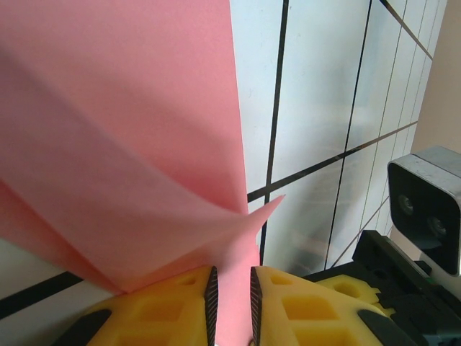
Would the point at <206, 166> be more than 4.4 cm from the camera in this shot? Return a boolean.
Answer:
True
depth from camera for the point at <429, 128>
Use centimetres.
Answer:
53.9 cm
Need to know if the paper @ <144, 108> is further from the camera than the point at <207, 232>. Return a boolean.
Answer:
False
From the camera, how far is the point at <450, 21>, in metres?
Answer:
0.489 m
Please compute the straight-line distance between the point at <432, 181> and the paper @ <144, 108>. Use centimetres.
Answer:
11.6 cm
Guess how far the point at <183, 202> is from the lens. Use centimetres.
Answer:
7.9 cm
